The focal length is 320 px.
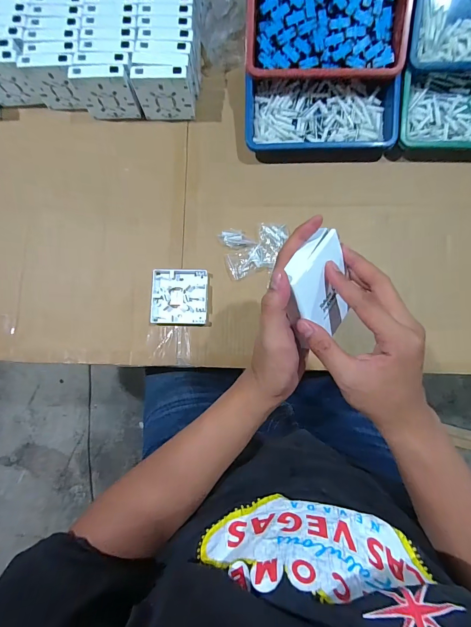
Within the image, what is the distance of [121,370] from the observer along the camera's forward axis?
1.22 m

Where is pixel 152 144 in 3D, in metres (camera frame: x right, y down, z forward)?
(-0.148, -0.301, 0.567)

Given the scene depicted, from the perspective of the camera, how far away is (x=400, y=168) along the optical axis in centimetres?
51.1

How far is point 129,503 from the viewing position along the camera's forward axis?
12.24 inches

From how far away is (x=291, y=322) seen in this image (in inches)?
11.66

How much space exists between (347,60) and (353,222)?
24.0 centimetres

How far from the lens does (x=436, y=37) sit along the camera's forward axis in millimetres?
475

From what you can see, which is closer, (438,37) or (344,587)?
(344,587)

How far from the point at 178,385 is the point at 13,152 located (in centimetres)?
51.0

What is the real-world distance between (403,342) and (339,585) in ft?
0.61

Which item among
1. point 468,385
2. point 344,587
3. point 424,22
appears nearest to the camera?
point 344,587

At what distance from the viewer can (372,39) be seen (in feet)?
1.56

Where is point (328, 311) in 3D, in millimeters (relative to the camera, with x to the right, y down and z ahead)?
(88, -2, 303)

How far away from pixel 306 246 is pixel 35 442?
1355 mm

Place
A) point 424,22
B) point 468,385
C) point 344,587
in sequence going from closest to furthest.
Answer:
point 344,587 → point 424,22 → point 468,385

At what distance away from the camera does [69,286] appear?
1.791ft

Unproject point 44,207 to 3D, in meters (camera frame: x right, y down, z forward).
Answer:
(-0.333, -0.186, 0.557)

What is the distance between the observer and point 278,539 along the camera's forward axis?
25.9cm

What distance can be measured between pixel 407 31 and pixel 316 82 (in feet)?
0.44

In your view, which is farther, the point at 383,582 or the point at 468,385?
the point at 468,385

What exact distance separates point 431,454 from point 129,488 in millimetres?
285

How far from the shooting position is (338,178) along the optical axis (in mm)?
540

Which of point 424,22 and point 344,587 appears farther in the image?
point 424,22
